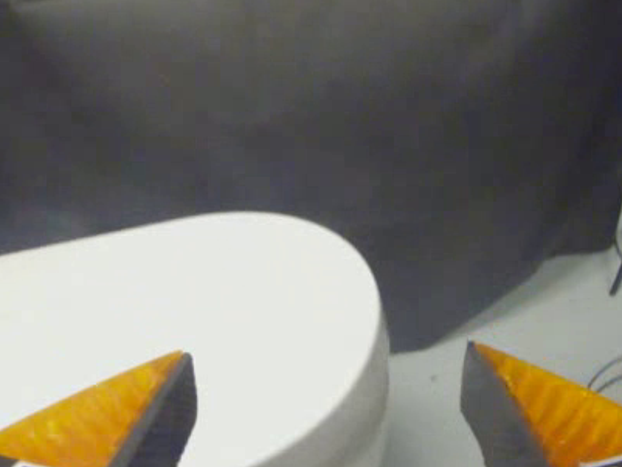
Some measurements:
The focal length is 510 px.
Operator: Tell me which of the point at (526, 196) and the point at (461, 62) is more distant from the lens.
Robot: the point at (526, 196)
Operator: Range to the point at (278, 211), in mm? A rough figure will do.
Robot: approximately 707 mm
Operator: Of the point at (58, 450) and the point at (371, 262), which is a longer way from the camera?
Robot: the point at (371, 262)
Operator: please estimate depth for the point at (165, 95)
Give it in mm. A rough figure will do.
Robot: approximately 610 mm
Operator: camera to the point at (59, 83) distance pls
Give it in mm. A rough figure will do.
Robot: approximately 592 mm
Operator: What is the Euclidean distance between the point at (165, 95) and the point at (278, 211), in mm? A rough figure will do.
Robot: approximately 238 mm
